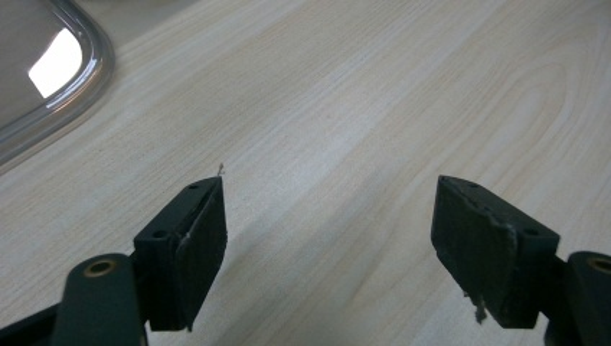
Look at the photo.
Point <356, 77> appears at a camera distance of 16 cm.
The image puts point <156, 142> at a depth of 14 cm.
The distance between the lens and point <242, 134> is 14 cm.
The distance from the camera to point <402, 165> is 14 cm.
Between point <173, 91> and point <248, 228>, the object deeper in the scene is point <173, 91>.
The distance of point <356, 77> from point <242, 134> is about 7 cm.
